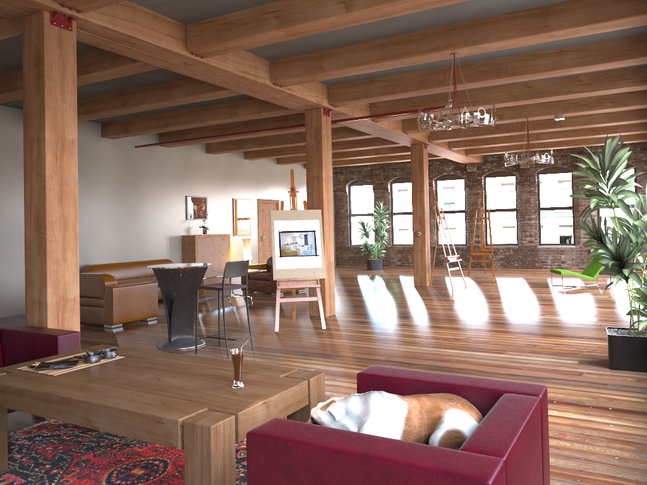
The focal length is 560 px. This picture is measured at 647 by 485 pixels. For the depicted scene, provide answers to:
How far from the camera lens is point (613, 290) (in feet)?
35.1

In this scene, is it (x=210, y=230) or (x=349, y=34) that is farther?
(x=210, y=230)

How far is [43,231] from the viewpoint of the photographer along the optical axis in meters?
4.40

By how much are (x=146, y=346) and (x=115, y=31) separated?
3460 millimetres

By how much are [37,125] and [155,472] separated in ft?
9.47

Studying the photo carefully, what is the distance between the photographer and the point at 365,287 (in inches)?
476

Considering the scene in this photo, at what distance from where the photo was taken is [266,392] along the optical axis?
2.62m

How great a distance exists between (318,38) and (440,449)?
514 cm

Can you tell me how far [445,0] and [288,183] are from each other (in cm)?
1192

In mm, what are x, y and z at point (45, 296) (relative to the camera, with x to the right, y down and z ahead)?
(-2182, 626, 4389)

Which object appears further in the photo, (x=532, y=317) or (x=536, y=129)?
(x=536, y=129)

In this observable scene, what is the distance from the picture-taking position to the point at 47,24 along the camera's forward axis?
14.6ft

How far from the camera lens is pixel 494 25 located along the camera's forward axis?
557cm

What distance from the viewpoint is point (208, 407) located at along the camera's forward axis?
95.4 inches

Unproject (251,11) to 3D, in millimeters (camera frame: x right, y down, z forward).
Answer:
(-677, -1920, 5239)

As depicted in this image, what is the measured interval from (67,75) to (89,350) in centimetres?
230

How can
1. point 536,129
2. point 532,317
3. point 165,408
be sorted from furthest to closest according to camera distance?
point 536,129 → point 532,317 → point 165,408

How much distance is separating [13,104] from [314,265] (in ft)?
18.4

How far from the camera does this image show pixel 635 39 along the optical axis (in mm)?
6249

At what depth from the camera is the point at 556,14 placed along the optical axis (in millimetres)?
5288

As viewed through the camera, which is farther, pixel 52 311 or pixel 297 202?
pixel 297 202

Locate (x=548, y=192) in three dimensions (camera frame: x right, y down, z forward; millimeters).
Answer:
(6242, -675, 15511)

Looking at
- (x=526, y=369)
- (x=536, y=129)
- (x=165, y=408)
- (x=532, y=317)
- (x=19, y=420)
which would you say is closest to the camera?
(x=165, y=408)
